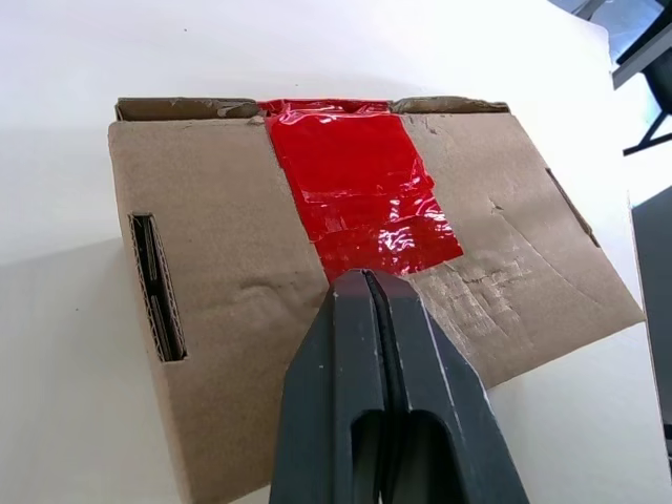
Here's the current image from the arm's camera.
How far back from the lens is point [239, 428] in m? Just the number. 0.080
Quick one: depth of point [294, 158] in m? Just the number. 0.118
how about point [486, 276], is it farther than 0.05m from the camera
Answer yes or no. Yes.
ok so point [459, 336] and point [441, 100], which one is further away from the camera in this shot point [441, 100]
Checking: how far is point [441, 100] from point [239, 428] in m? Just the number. 0.128
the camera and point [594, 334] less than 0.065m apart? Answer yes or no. No.
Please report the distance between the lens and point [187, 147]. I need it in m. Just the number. 0.109
